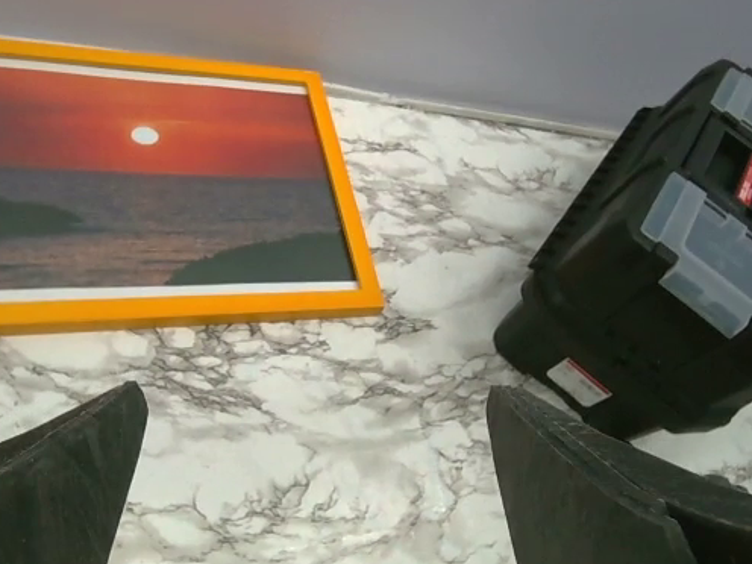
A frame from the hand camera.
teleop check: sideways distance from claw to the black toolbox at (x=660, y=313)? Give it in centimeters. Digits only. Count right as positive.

26.3

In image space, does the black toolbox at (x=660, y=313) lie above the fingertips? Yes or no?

yes

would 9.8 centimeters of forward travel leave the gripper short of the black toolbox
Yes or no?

yes

